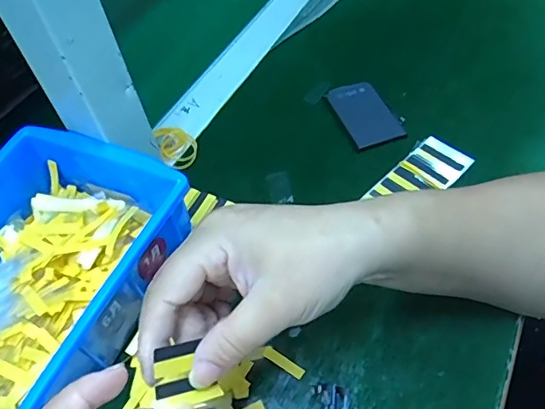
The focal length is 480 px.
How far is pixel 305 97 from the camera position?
0.458 metres

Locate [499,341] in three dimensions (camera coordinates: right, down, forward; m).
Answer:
(0.150, 0.091, 0.300)

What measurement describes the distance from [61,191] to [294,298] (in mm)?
252

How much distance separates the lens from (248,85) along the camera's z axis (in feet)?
1.578

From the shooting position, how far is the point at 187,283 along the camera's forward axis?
8.41 inches

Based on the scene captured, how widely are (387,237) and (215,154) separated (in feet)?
0.766

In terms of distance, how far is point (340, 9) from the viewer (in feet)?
1.852

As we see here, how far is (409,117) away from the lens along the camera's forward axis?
43.8 centimetres

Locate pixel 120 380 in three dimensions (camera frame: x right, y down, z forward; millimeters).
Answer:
(-65, 76, 208)

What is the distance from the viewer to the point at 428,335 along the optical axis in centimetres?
30.5

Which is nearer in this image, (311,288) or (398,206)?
(311,288)

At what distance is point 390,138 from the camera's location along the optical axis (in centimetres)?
41.5

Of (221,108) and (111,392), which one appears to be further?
(221,108)

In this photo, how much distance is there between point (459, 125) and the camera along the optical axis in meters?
0.448

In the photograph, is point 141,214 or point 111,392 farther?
point 141,214

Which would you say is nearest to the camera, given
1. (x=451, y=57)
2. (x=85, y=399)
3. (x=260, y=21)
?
(x=85, y=399)

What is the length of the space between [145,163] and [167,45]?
6.559 feet

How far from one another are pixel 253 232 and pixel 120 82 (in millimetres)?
181

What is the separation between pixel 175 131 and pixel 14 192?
13.5 centimetres

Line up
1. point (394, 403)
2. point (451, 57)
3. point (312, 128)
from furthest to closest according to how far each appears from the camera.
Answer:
point (451, 57) > point (312, 128) > point (394, 403)

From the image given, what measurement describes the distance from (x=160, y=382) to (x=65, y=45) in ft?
0.648

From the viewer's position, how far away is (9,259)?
0.346 m

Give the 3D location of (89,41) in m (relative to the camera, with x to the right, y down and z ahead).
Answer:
(-0.109, -0.098, 0.306)
